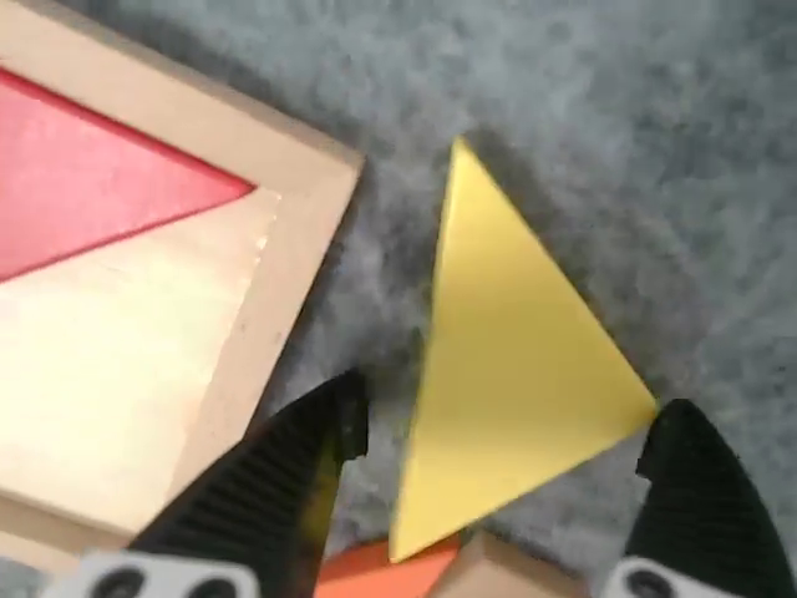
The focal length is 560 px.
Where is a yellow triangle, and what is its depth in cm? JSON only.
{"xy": [504, 355], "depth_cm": 10.0}
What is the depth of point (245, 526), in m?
0.08
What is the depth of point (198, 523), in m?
0.08
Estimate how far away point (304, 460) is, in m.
0.10
